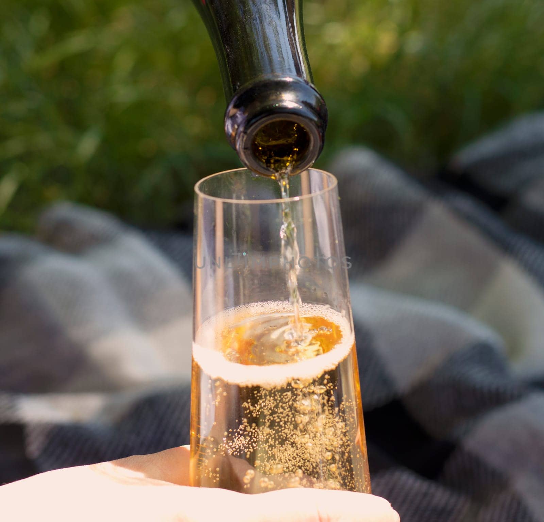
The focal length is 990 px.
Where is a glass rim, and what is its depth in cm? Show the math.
Pixel: (264, 201)
Endpoints: (194, 191), (336, 186)
Span in pixels = sqrt((336 - 194)**2 + (191 - 186)**2) = 142 px
True span ~ 4.5 cm
Distance from the camera = focal length * true span / span in pixels = 990 * 4.5 / 142 = 31.4 cm
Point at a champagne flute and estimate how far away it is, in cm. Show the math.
Pixel: (260, 347)
Endpoints: (262, 177), (284, 486)
Span in pixels = sqrt((284 - 262)**2 + (486 - 177)**2) = 310 px
True span ~ 10.0 cm
Distance from the camera = focal length * true span / span in pixels = 990 * 10.0 / 310 = 31.9 cm
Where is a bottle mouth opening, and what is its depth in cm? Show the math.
Pixel: (279, 144)
Endpoints: (236, 151), (320, 140)
Span in pixels = sqrt((320 - 236)**2 + (151 - 140)**2) = 85 px
True span ~ 2.5 cm
Distance from the camera = focal length * true span / span in pixels = 990 * 2.5 / 85 = 29.1 cm
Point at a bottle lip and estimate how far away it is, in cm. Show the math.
Pixel: (273, 109)
Endpoints: (224, 125), (326, 108)
Span in pixels = sqrt((326 - 224)**2 + (125 - 108)**2) = 103 px
True span ~ 2.9 cm
Distance from the camera = focal length * true span / span in pixels = 990 * 2.9 / 103 = 27.9 cm
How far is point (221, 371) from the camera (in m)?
0.315
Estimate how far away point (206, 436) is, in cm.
31.9
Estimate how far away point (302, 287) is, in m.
0.321
